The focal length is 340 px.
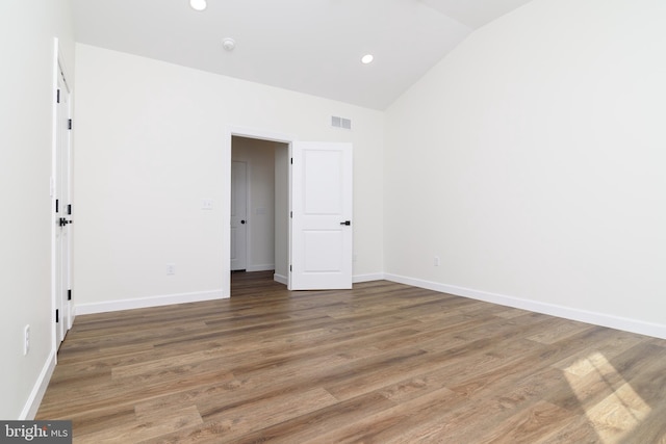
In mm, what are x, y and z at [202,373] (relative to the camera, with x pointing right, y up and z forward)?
(-844, -982, 2184)

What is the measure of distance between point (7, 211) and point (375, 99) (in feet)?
16.2

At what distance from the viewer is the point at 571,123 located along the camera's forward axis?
3.47 m

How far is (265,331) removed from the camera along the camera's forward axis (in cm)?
304

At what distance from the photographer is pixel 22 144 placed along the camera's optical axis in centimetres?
161

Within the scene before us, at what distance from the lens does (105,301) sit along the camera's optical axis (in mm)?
3617

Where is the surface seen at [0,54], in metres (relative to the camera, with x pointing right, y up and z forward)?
(-1.32, 0.66, 1.34)

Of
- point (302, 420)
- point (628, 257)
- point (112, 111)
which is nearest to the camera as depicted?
point (302, 420)

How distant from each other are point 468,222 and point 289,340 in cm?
289

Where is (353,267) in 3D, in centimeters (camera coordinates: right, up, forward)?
(33, -75, 550)

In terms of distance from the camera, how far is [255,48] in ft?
13.3

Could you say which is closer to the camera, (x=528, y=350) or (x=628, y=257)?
(x=528, y=350)

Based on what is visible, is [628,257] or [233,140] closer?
[628,257]

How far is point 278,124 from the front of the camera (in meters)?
4.79

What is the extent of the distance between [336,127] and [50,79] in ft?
12.3

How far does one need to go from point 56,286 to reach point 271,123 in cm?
313

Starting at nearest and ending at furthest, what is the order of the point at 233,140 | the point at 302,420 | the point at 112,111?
the point at 302,420 → the point at 112,111 → the point at 233,140

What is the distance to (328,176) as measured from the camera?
4.99m

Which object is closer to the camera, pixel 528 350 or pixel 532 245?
pixel 528 350

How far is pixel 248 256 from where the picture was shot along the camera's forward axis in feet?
22.6

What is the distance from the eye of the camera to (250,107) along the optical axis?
15.0 feet

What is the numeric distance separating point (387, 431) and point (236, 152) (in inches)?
240

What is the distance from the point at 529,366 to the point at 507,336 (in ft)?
2.09
